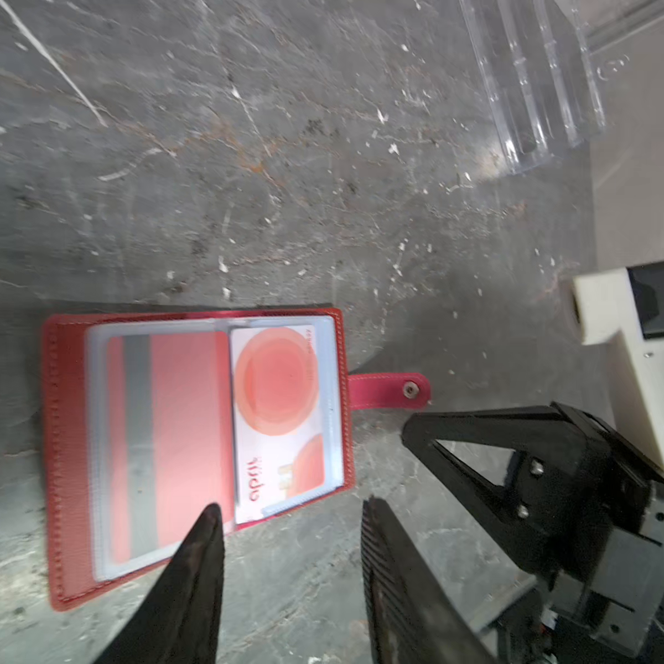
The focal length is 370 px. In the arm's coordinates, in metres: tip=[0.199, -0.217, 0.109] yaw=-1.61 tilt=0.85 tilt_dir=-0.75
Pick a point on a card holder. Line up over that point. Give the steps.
Card holder: pixel (60, 460)
Where the gripper would land: (171, 461)
Error right in the picture ≈ -0.042 m
Error up in the picture ≈ 0.006 m
Picture right, in the arm's axes = (cos(yaw), sin(yaw)) = (cos(-1.61), sin(-1.61)) = (-0.039, -0.999)
Picture up, in the arm's axes = (-sin(yaw), cos(yaw)) = (0.999, -0.039)
Move = error right × picture right + error up × picture up = -0.042 × (-0.039, -0.999) + 0.006 × (0.999, -0.039) = (0.008, 0.042) m
Target = tip + move = (0.199, -0.217) + (0.008, 0.042) = (0.207, -0.175) m
Distance to move = √(0.008² + 0.042²) = 0.043 m
Already lined up (within 0.02 m)? 0.043 ≥ 0.02, so no
